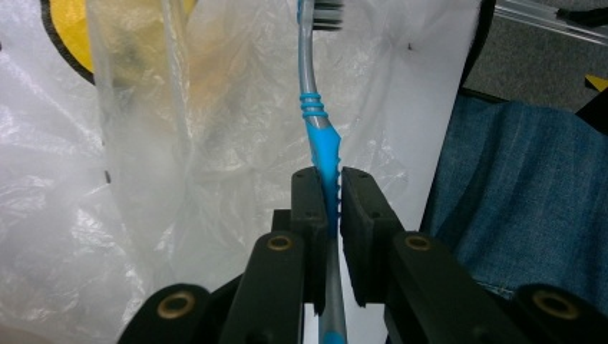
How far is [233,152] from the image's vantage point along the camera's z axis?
22.2 cm

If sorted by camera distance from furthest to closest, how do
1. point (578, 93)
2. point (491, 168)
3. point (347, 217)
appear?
1. point (578, 93)
2. point (491, 168)
3. point (347, 217)

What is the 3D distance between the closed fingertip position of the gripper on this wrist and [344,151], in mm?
112

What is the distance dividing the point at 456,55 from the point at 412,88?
0.165 ft

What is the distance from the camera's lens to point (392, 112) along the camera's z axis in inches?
9.28

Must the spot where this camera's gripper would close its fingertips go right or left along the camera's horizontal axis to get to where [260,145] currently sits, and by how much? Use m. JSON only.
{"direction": "left", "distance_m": 0.041}

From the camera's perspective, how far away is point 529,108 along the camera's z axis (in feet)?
0.928

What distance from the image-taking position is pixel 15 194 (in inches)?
6.81

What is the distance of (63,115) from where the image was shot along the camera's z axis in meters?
0.197

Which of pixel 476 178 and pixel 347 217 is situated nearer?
pixel 347 217

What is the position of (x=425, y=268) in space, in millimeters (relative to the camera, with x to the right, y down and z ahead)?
(24, 19, 62)

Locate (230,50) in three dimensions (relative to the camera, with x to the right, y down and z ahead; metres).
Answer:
(-0.058, -0.095, 0.241)

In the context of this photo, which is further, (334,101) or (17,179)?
(334,101)

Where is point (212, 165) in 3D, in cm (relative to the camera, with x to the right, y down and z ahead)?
(-6.4, -0.5, 21.8)

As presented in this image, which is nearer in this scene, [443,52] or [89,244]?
[89,244]

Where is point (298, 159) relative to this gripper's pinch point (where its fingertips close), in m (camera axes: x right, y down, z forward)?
(-0.013, -0.016, 0.107)

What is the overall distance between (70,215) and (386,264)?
19.5cm

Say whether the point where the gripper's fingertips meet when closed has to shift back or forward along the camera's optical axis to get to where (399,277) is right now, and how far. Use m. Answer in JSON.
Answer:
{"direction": "back", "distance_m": 0.048}

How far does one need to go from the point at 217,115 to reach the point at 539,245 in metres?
0.266

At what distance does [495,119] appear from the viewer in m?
0.283

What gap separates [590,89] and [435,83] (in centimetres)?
115.1

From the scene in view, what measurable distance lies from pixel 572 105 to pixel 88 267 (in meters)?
1.317

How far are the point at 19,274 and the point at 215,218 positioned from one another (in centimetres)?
10.3

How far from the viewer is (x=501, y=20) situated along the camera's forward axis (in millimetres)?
1072

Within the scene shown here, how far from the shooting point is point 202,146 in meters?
0.221

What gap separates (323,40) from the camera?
0.247m

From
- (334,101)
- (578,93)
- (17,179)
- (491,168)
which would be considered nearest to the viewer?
(17,179)
